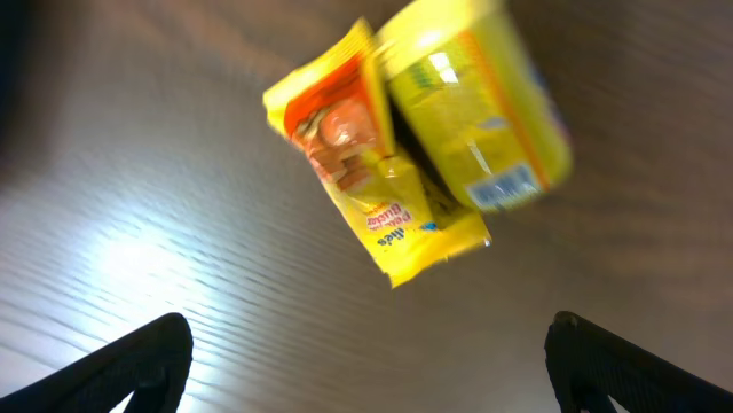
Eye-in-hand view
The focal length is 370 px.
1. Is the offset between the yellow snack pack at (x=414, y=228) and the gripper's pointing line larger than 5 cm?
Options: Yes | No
No
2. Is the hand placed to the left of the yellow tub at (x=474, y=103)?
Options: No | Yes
Yes
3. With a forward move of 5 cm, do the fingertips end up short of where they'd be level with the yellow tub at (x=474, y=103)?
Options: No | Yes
Yes
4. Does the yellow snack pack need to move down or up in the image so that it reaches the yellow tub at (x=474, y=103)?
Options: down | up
up
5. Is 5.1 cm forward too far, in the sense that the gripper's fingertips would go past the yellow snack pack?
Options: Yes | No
No
